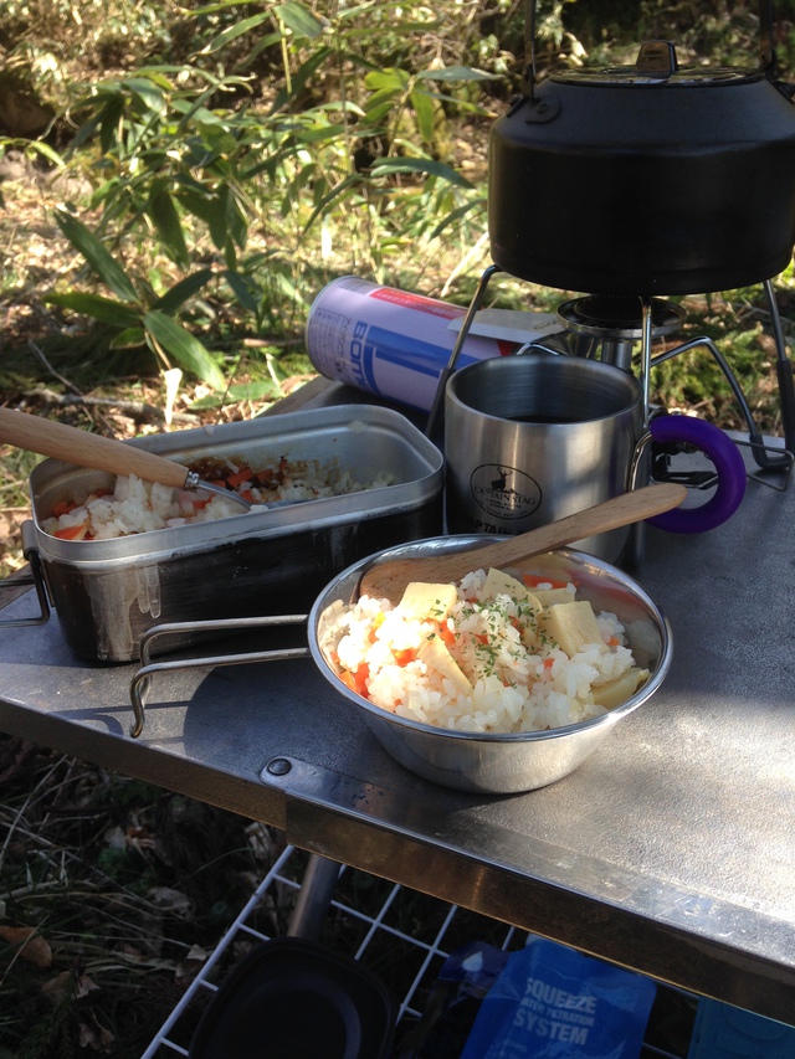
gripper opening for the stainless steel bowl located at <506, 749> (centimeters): 10
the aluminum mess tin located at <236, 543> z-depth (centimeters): 56
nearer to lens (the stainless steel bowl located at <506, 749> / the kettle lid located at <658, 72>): stainless steel bowl
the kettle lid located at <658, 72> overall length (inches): 3
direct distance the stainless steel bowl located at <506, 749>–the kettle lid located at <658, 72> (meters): 0.27
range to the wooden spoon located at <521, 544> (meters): 0.55
